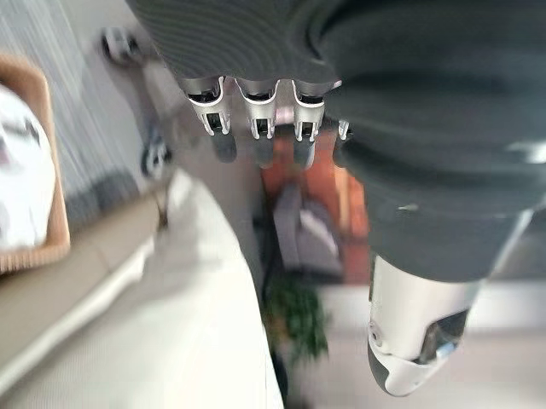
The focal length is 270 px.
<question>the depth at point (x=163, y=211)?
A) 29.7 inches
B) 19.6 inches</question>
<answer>A</answer>
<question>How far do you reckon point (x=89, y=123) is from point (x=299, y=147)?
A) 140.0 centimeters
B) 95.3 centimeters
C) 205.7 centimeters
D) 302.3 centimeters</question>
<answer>B</answer>
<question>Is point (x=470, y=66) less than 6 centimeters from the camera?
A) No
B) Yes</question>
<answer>B</answer>
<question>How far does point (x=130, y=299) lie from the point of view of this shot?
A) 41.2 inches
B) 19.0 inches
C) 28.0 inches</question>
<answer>B</answer>
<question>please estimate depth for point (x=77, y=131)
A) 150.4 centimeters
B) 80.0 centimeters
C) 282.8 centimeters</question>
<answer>B</answer>
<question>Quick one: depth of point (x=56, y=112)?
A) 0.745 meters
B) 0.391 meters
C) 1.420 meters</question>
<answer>A</answer>
